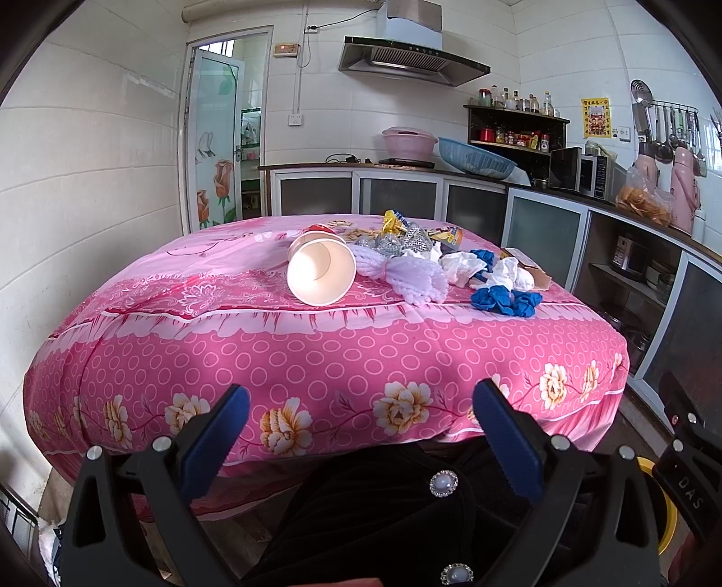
Q1. How wide does the white paper cup at <321, 266> measure?
A1. Close to 7.5 centimeters.

Q2. How far from the camera would you say the white paper cup at <321, 266> is?
A2. 29.5 centimeters from the camera.

